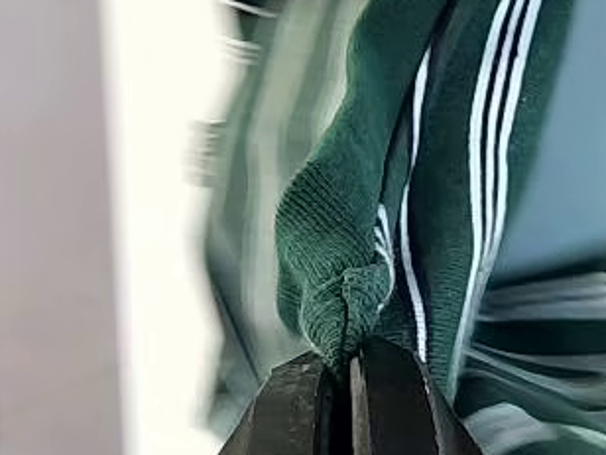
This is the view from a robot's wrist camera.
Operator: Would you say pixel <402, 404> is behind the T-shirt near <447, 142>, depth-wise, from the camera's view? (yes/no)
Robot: no
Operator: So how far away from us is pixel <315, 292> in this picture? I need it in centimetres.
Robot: About 8.9 centimetres from the camera.
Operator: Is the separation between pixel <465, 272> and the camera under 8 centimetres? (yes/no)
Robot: no
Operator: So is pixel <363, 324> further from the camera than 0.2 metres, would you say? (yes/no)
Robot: no
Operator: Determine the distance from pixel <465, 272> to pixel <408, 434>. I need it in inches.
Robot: Roughly 2.3 inches in a straight line.
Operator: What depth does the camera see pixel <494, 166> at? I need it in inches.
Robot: The depth is 5.0 inches.
